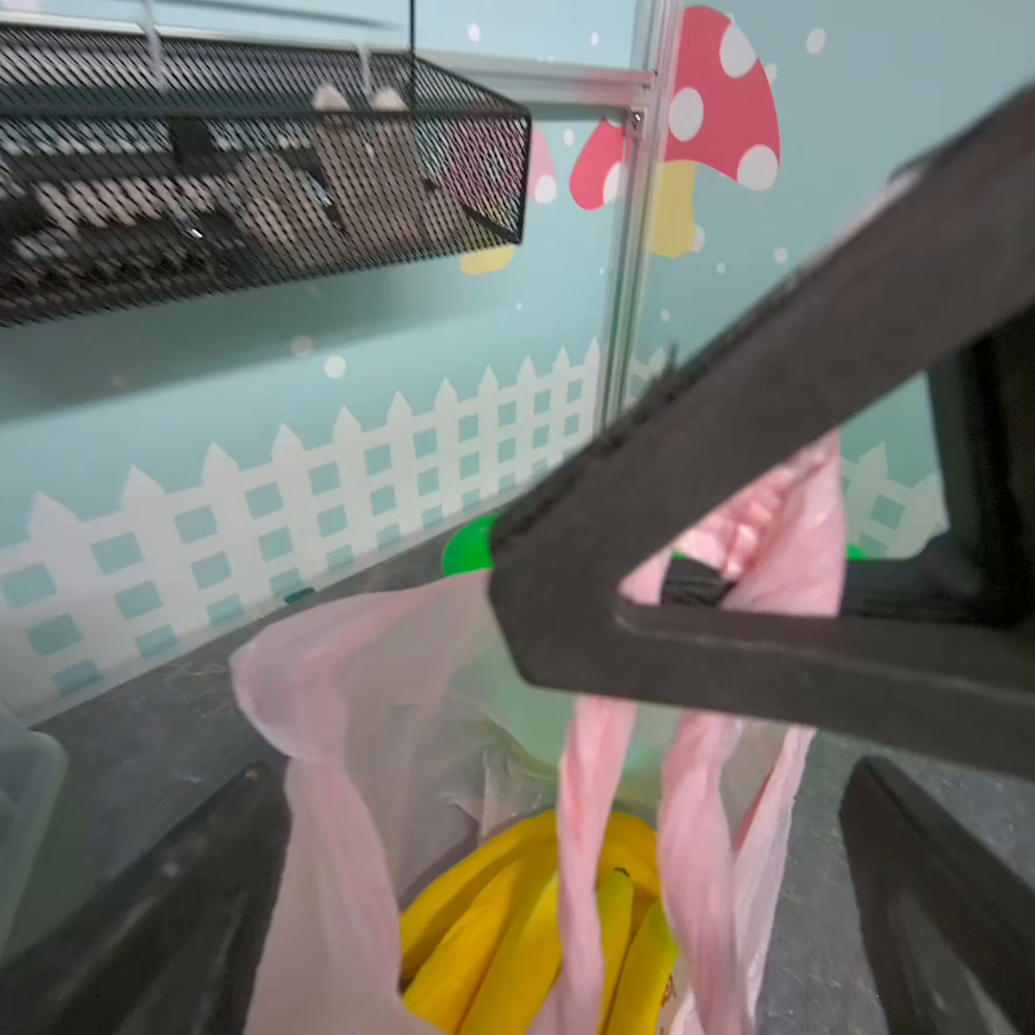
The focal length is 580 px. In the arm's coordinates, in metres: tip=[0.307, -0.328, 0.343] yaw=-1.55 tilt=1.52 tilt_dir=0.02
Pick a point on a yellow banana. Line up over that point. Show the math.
Yellow banana: pixel (442, 989)
Spot straight below the gripper: (563, 828)
Offset right in the image ≈ -0.047 m
Offset up in the image ≈ 0.074 m (measured in the arm's xy plane; from this camera angle, the point appears below the landing spot)
Image right, in the arm's axes = (cos(yaw), sin(yaw)) = (cos(-1.55), sin(-1.55)) = (0.021, -1.000)
Image up, in the arm's axes = (-sin(yaw), cos(yaw)) = (1.000, 0.021)
Move = offset right × image right + offset up × image up = -0.047 × (0.021, -1.000) + 0.074 × (1.000, 0.021) = (0.073, 0.049) m
Target = tip + move = (0.307, -0.328) + (0.073, 0.049) = (0.380, -0.279) m
Distance to move = √(0.073² + 0.049²) = 0.088 m
Lined up already (within 0.02 m)? 0.088 ≥ 0.02, so no
